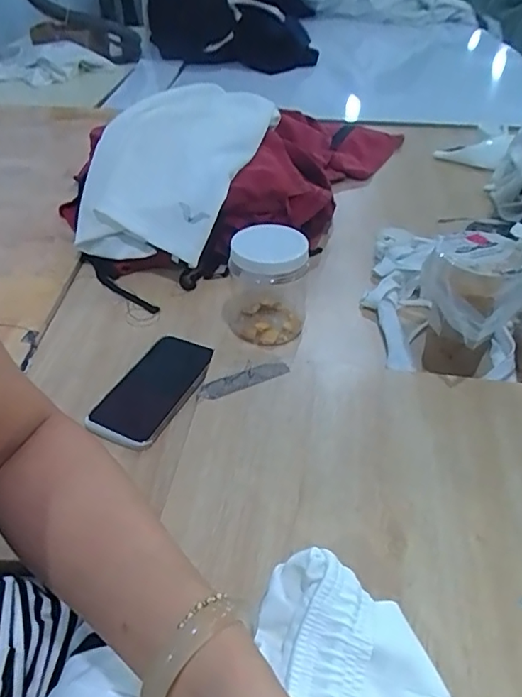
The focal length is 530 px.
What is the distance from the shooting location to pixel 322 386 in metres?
0.56

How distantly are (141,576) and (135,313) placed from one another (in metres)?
0.48

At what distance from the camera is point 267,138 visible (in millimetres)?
854

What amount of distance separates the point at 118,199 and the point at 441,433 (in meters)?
0.54

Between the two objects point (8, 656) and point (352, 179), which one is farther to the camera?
point (352, 179)

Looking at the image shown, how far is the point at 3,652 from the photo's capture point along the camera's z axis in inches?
13.84

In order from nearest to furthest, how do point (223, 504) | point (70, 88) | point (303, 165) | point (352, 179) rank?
point (223, 504) < point (303, 165) < point (352, 179) < point (70, 88)

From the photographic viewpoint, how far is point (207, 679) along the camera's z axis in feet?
0.79

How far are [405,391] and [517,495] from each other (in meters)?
0.15

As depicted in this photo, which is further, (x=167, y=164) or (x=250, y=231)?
(x=167, y=164)

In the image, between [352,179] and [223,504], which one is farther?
[352,179]

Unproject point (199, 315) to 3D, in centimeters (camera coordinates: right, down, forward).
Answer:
(-8.2, -4.4, 71.6)

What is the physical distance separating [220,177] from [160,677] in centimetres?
64.4

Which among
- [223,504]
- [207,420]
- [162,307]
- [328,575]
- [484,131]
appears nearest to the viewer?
[328,575]

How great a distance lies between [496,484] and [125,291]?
1.714 ft

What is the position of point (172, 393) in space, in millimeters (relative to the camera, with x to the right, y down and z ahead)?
(-98, 50, 596)

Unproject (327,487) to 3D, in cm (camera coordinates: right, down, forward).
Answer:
(5.7, 12.0, 46.0)

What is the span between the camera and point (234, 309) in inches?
28.08

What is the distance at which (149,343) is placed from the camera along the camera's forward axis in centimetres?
67.3

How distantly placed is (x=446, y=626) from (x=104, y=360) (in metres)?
0.46

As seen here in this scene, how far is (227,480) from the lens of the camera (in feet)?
1.52

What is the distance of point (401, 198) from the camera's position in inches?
41.81

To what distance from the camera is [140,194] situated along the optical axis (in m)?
0.77
